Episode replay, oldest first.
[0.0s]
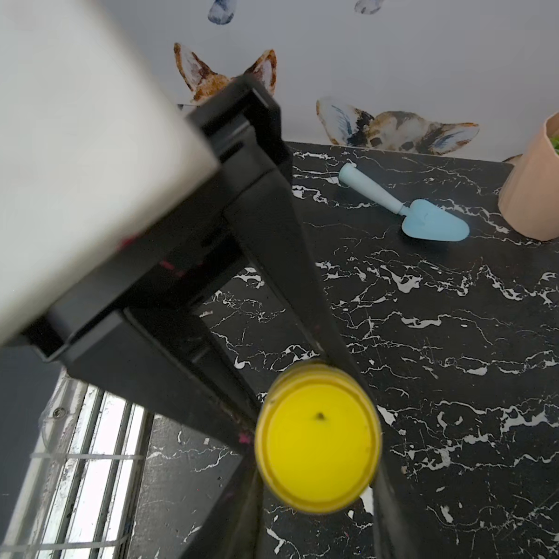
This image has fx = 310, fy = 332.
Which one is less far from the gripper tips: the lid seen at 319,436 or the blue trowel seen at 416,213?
the lid
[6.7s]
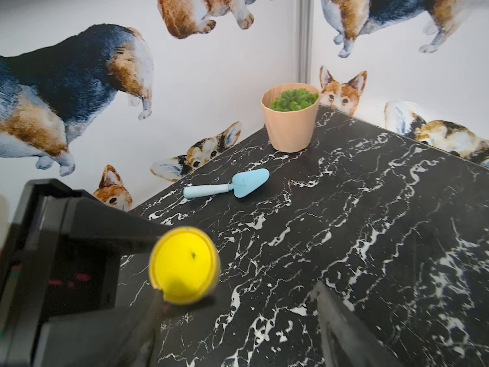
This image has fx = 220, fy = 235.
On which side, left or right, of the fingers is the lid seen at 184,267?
left
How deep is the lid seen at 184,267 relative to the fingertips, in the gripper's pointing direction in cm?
approximately 0.7 centimeters
